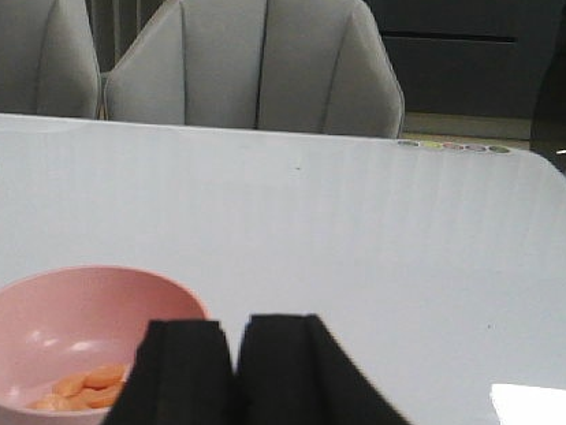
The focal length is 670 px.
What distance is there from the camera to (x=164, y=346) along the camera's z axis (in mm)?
101

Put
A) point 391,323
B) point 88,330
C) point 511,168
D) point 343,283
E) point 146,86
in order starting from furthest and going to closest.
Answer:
point 146,86
point 511,168
point 343,283
point 391,323
point 88,330

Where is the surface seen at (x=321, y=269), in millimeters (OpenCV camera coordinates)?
(31, 47, 557)

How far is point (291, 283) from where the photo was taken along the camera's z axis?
1.755ft

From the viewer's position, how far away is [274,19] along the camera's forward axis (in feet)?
3.75

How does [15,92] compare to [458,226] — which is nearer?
[458,226]

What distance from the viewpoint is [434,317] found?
0.51 m

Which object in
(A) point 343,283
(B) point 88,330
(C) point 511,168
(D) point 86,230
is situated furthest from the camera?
(C) point 511,168

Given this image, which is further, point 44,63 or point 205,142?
point 44,63

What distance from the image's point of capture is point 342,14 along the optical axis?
1113 mm

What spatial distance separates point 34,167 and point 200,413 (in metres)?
0.69

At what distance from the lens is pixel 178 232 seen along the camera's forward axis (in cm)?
59.8

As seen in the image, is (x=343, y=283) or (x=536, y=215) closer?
(x=343, y=283)

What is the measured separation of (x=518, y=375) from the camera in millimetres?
455

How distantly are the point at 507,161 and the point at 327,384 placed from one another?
0.79m

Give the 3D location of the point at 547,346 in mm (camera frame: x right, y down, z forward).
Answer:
(179, 91, 488)

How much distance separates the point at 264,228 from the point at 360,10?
0.62 meters

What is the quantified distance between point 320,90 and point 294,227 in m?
0.54

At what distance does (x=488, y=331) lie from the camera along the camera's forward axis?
19.64 inches

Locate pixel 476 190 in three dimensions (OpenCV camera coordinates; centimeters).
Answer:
(20.4, -2.4, 74.2)

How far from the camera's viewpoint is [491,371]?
0.46m

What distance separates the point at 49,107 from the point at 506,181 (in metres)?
0.73

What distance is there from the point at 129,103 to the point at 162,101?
6.1 centimetres
